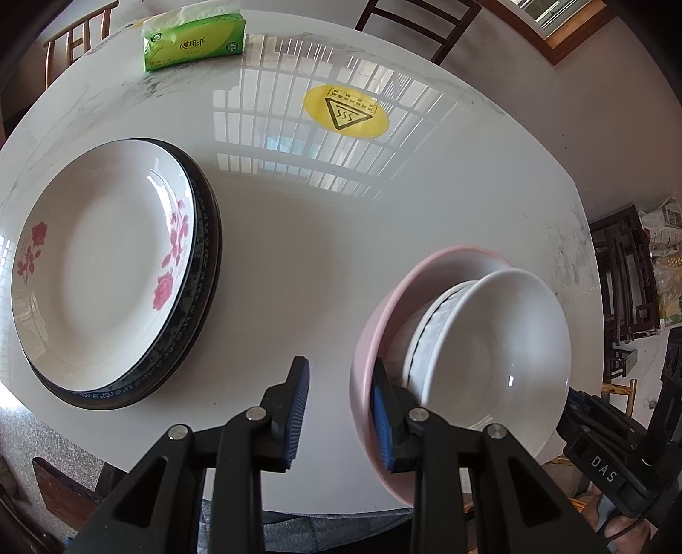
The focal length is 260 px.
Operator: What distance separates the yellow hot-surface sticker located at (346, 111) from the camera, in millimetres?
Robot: 236 mm
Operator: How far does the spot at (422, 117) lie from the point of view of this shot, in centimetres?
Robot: 27.6 cm
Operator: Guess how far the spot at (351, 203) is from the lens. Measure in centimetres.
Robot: 21.0 cm
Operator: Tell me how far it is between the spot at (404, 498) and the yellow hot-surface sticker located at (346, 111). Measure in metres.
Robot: 0.330 m
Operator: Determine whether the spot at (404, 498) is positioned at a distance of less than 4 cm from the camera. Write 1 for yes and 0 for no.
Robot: 0
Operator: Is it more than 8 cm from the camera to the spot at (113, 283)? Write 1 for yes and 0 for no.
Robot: 1
